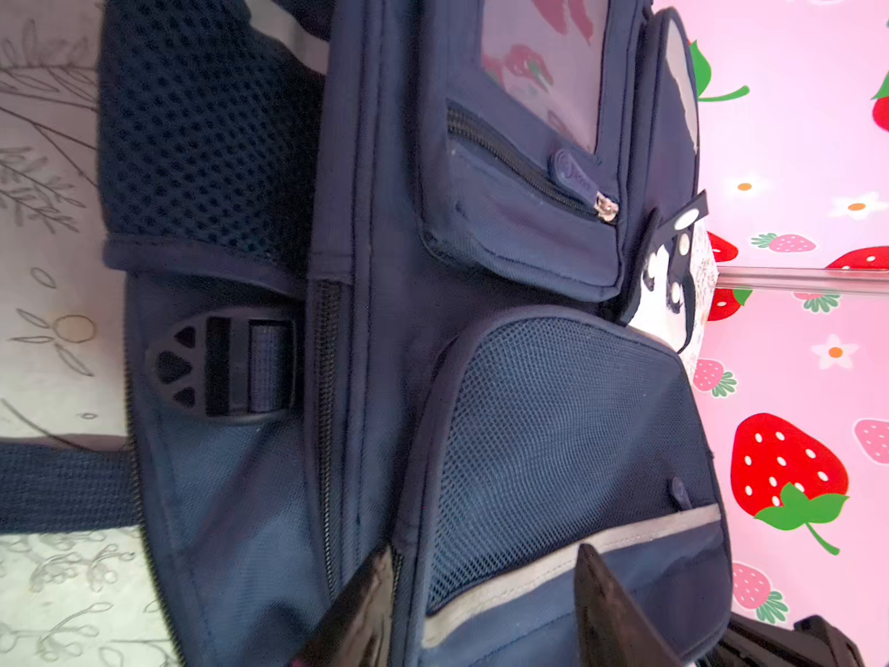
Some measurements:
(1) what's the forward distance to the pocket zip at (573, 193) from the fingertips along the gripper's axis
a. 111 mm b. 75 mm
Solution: a. 111 mm
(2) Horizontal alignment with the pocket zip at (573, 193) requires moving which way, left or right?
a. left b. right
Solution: b. right
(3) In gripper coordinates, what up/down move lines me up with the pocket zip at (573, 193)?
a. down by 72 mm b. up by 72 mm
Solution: b. up by 72 mm
